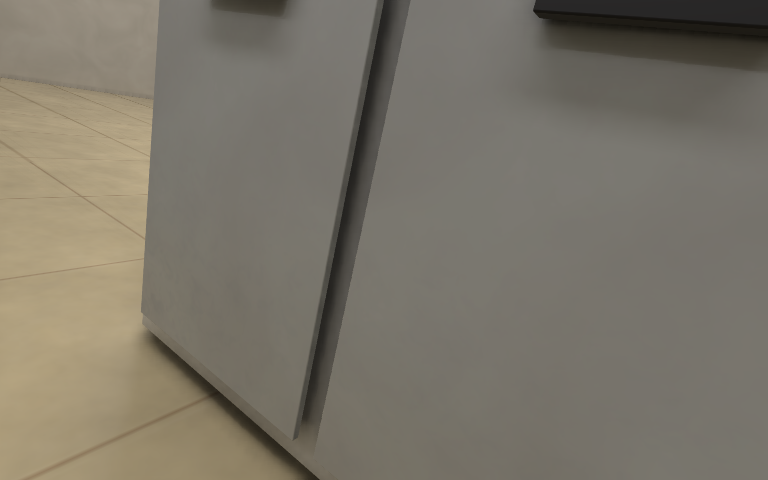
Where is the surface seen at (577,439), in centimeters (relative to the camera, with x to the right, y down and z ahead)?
(16.9, 17.4, 37.8)

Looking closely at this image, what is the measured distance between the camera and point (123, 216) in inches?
58.66

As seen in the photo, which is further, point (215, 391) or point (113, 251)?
point (113, 251)

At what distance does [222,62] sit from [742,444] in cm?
68.4

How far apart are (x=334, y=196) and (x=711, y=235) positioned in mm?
356

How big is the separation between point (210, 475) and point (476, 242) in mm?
518

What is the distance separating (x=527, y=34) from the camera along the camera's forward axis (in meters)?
0.36

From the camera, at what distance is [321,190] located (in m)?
0.52

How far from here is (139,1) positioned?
5.01 metres

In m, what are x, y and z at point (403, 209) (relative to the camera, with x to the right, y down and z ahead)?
(0.020, -0.032, 0.454)

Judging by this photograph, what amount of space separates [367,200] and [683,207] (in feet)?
1.03

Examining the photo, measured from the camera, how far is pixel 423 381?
46.5 centimetres

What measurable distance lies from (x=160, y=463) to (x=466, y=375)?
48.1cm

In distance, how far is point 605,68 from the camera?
13.10 inches

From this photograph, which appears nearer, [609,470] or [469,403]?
[609,470]

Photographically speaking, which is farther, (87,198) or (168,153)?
(87,198)

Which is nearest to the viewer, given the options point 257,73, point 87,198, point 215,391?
point 257,73

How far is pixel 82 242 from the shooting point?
1233mm

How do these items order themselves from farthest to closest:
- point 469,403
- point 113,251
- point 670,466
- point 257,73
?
1. point 113,251
2. point 257,73
3. point 469,403
4. point 670,466

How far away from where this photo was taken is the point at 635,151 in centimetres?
32.8

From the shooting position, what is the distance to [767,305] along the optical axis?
29.4 centimetres

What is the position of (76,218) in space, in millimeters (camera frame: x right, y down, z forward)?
(-985, -69, 1385)

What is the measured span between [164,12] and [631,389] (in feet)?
2.56
